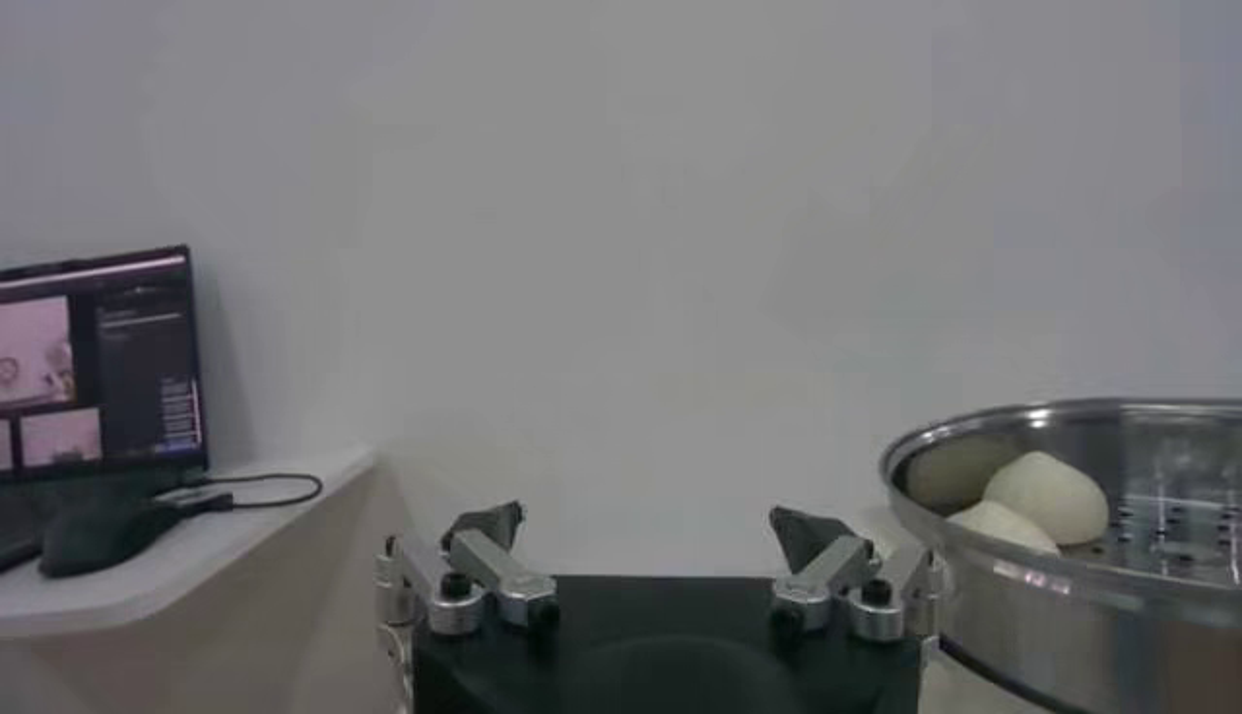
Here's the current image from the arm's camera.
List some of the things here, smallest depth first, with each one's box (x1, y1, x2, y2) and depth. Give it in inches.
- metal steamer pot: [881, 400, 1242, 714], 9.8 in
- white steamed bun: [949, 501, 1060, 555], 14.6 in
- white steamed bun: [984, 452, 1108, 545], 16.8 in
- black computer mouse: [39, 499, 194, 578], 18.6 in
- black laptop: [0, 246, 208, 570], 28.2 in

